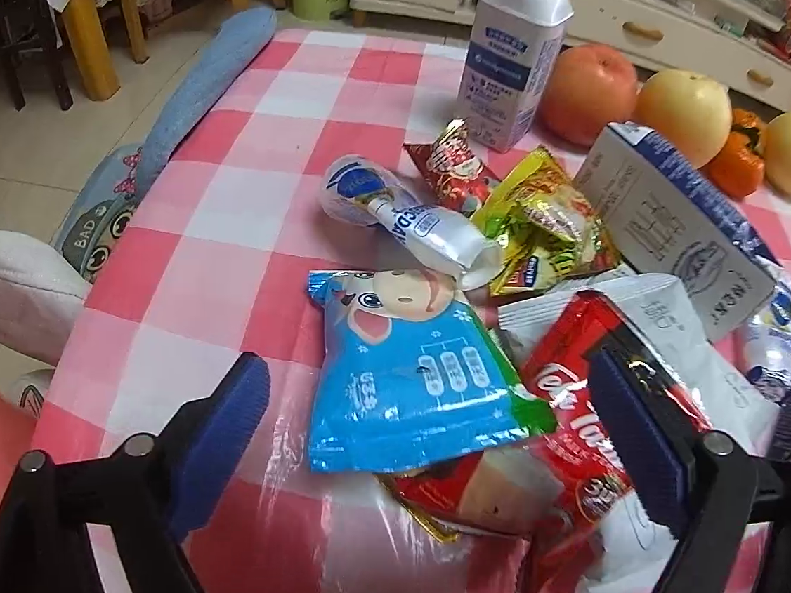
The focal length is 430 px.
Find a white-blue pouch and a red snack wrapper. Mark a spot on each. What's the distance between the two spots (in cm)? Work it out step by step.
White-blue pouch: pixel (416, 388), depth: about 12.4 cm
Red snack wrapper: pixel (459, 176), depth: about 22.4 cm
Difference across the image: about 8.0 cm
Depth difference = 22.4 - 12.4 = 10.0 cm
Distance = sqrt(difference across the image^2 + depth difference^2) = sqrt(8.0^2 + 10.0^2) = 12.8 cm
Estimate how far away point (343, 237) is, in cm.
22.3
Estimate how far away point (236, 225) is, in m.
0.220
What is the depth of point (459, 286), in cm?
17.8
